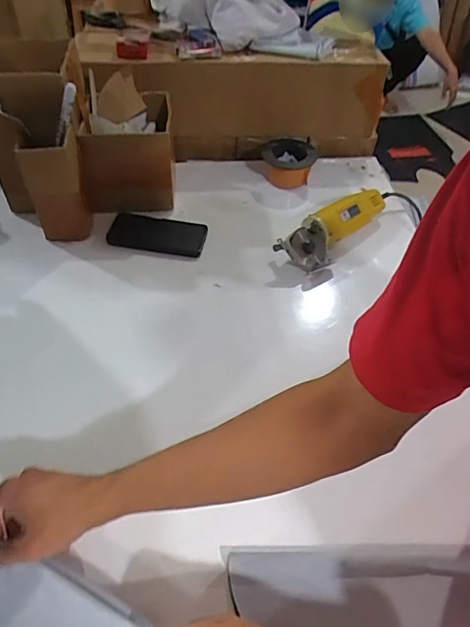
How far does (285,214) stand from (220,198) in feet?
0.436

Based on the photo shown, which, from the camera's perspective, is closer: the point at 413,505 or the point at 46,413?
the point at 413,505

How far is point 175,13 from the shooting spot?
911 millimetres

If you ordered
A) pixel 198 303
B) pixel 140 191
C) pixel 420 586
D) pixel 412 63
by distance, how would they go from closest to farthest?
pixel 420 586, pixel 198 303, pixel 140 191, pixel 412 63

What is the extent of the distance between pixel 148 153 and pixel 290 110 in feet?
1.062

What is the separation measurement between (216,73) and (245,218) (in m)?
0.271

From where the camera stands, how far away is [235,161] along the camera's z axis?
0.984 m

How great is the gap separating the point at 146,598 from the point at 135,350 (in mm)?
322

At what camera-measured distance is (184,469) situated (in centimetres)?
42.8

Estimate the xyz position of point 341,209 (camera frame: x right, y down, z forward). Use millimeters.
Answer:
(185, -181, 823)

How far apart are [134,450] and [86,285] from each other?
29.0cm

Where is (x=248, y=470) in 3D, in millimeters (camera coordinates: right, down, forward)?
(12, 142, 426)

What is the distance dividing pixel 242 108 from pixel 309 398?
2.251 feet

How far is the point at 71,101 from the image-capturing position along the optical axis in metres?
0.694

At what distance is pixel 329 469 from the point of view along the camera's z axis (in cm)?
43.6

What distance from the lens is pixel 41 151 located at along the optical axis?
70.3cm

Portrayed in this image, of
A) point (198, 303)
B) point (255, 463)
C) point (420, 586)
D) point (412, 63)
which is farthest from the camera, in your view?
point (412, 63)

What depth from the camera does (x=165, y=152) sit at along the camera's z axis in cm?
83.2

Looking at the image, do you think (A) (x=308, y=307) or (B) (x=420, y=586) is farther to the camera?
(A) (x=308, y=307)

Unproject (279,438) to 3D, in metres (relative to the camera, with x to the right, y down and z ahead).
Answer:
(0.040, 0.111, 0.421)

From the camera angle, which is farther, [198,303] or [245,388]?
[198,303]

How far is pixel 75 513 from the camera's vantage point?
414 millimetres

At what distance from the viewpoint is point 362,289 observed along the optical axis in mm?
780
